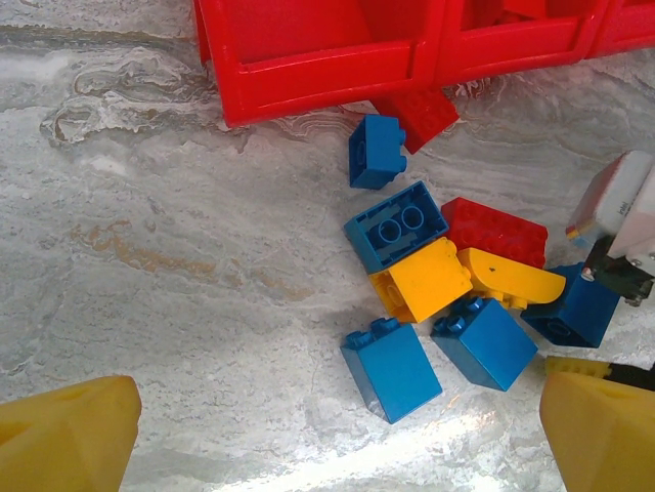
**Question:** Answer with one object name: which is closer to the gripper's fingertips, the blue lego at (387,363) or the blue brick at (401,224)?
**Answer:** blue lego

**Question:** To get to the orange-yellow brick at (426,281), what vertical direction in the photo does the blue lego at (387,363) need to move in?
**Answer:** up

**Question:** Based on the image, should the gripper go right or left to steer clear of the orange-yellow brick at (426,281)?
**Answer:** left

